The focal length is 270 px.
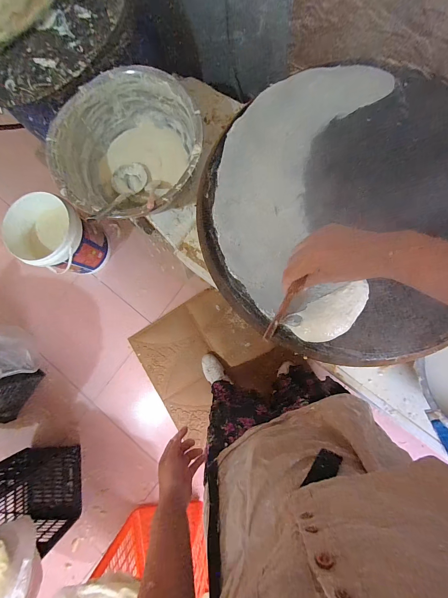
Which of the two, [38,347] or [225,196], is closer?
[225,196]

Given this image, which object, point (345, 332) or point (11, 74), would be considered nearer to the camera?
point (345, 332)

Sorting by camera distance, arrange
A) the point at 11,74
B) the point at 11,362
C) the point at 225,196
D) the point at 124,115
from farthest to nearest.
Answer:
the point at 11,362
the point at 124,115
the point at 11,74
the point at 225,196

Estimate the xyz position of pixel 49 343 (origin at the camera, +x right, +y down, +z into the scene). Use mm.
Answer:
(-886, 225, 1353)

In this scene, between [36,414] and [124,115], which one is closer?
[124,115]

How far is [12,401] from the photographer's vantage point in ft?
4.10

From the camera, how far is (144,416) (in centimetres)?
140.8

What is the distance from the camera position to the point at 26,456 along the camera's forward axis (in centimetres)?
128.8

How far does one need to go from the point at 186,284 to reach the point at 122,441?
33.17 inches

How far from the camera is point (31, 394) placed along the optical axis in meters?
1.33

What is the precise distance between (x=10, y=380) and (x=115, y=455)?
0.60 metres

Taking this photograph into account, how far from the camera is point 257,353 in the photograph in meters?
1.27

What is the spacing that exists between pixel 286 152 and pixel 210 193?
0.511ft

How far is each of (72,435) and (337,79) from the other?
172.3 centimetres

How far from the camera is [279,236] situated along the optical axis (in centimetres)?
46.1

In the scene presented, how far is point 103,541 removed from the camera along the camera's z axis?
1.21 meters

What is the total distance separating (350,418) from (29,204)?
4.671ft

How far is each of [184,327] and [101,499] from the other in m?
0.91

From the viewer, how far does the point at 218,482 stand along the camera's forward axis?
51.4 centimetres

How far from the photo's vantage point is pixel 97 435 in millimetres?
1332

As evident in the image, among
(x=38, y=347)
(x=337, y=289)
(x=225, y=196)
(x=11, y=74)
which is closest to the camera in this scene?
(x=337, y=289)

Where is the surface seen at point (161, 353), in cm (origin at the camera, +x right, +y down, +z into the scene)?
(-31.6, 27.4, 133.4)

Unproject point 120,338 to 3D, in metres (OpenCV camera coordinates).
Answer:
(-0.545, 0.208, 1.399)
